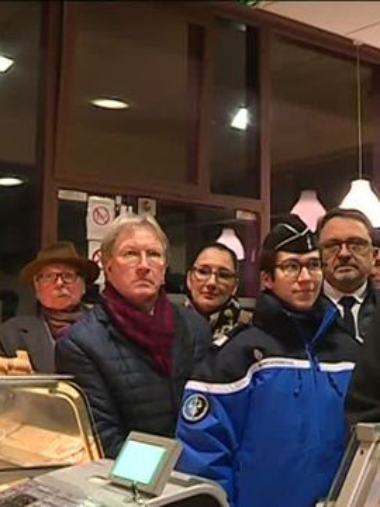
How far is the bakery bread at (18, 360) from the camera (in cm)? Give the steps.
Edge pixels: (8, 364), (31, 364)
True span ≈ 6.1 cm
Span in pixels = 31 - 8 = 23 px
Focal length ≈ 780 px
Distance from the camera = focal length × true span / span in pixels = 780 × 6.1 / 23 = 206.9 cm
